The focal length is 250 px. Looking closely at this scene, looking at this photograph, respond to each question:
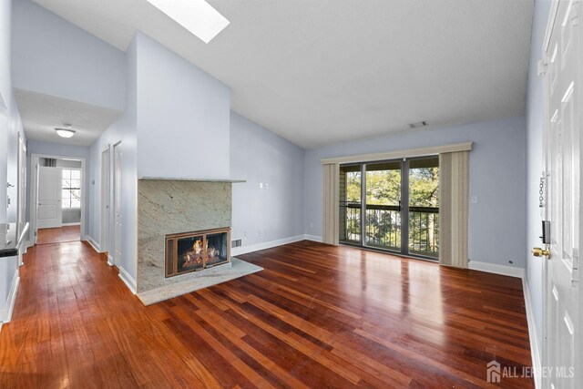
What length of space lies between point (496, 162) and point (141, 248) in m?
5.30

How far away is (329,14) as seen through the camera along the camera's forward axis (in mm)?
2500

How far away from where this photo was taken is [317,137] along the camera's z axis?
5.68 m

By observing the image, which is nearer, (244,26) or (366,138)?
(244,26)

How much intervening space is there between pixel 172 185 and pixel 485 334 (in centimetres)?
390

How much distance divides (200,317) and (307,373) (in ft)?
4.32

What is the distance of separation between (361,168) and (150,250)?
14.4 feet

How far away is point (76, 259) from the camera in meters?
4.68

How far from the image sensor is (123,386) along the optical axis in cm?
168

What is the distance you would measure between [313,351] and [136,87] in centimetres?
365

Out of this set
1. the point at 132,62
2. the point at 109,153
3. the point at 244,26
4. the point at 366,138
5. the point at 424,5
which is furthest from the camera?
the point at 366,138

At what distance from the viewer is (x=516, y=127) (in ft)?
12.4

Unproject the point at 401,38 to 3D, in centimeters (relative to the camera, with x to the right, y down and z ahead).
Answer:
(114, -162, 260)

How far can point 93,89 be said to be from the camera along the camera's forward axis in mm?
3441

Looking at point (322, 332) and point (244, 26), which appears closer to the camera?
point (322, 332)

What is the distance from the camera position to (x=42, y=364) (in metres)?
1.88

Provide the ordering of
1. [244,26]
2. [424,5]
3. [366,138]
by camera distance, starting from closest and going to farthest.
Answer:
1. [424,5]
2. [244,26]
3. [366,138]

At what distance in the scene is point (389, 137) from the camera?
202 inches

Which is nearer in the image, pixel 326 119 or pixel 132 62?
pixel 132 62

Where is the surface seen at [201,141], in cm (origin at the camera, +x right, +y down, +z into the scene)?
(-139, -82, 389)

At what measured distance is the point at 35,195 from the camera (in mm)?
5684

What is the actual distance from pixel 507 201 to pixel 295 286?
136 inches

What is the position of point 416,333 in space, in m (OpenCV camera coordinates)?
(1.14, 1.27, 2.29)
